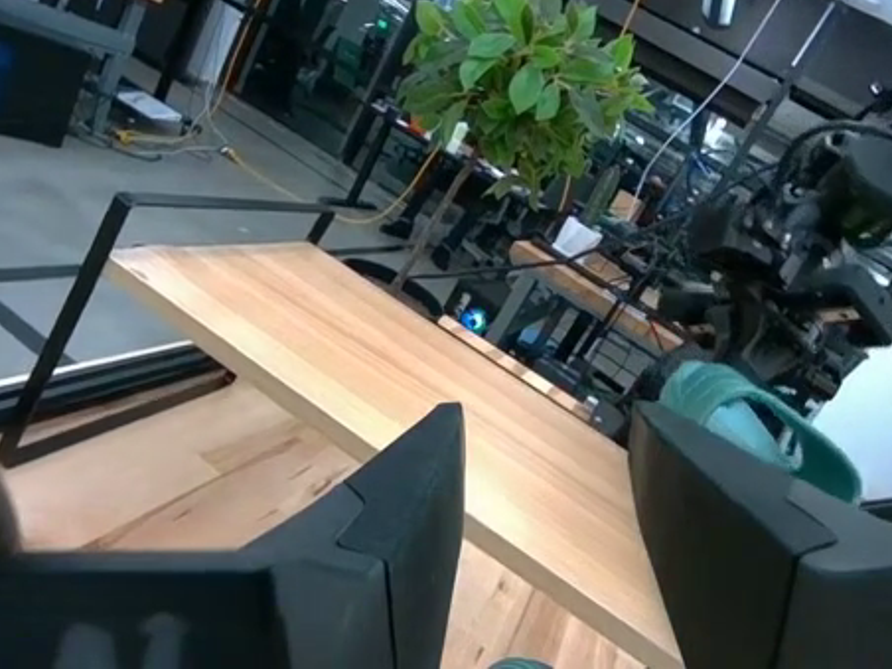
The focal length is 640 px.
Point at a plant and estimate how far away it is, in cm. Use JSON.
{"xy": [518, 74], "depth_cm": 51.9}
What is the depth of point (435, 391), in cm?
38.9
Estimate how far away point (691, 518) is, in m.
0.08
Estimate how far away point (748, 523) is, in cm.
6.7
